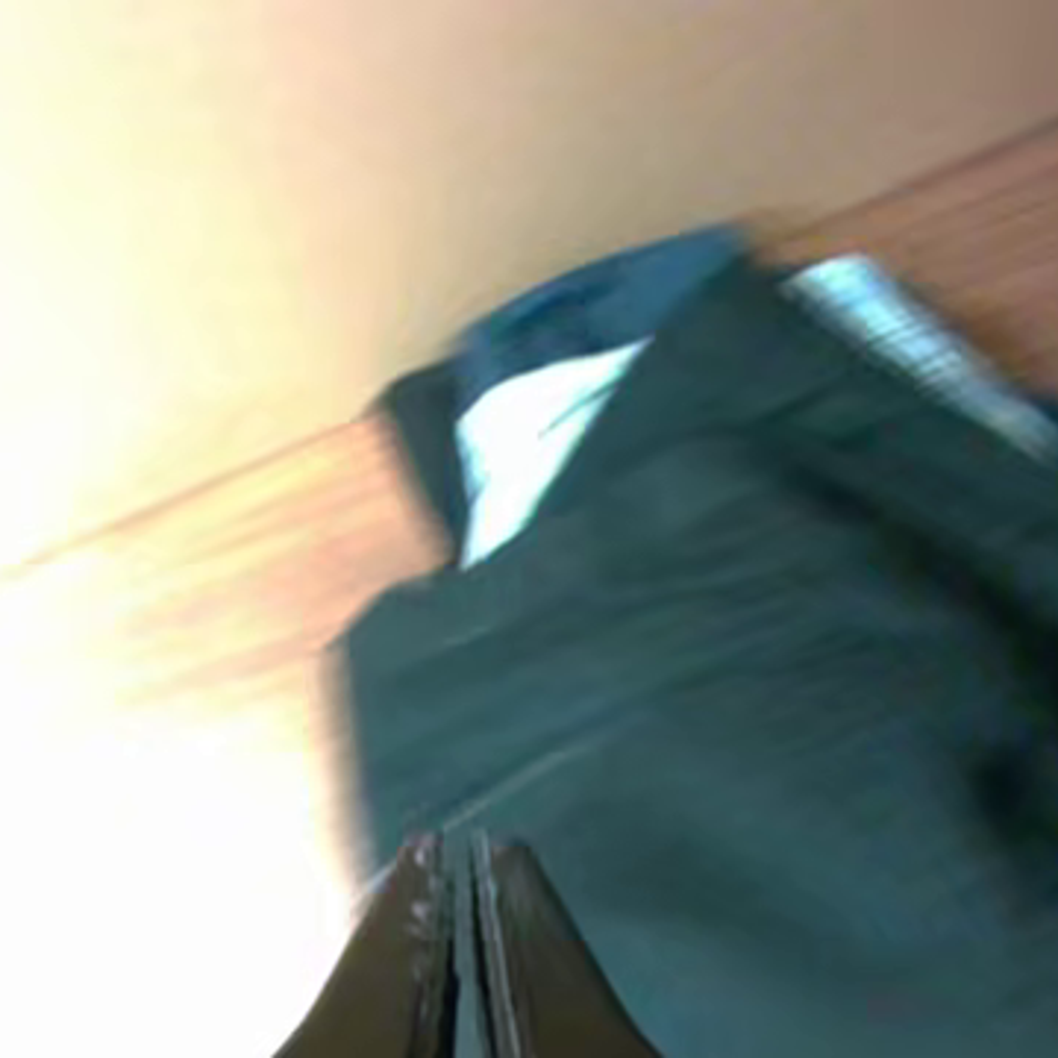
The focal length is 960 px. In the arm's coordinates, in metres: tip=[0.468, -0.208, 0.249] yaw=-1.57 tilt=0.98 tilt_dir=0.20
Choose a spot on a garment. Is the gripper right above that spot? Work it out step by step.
Garment: at (844, 648)
Going straight down, the gripper lands at: (682, 1001)
Error right in the image: about 0.055 m
Error up in the image: about 0.090 m
Image right, in the arm's axes = (cos(yaw), sin(yaw)) = (cos(-1.57), sin(-1.57)) = (0.001, -1.000)
Image up, in the arm's axes = (-sin(yaw), cos(yaw)) = (1.000, 0.001)
Move = error right * image right + error up * image up = 0.055 * (0.001, -1.000) + 0.090 * (1.000, 0.001) = (0.090, -0.055) m
New position = tip + move = (0.468, -0.208) + (0.090, -0.055) = (0.558, -0.263) m
Distance to move = sqrt(0.090^2 + (-0.055)^2) = 0.105 m
Lined up (within 0.02 m)? 0.105 >= 0.02, so no
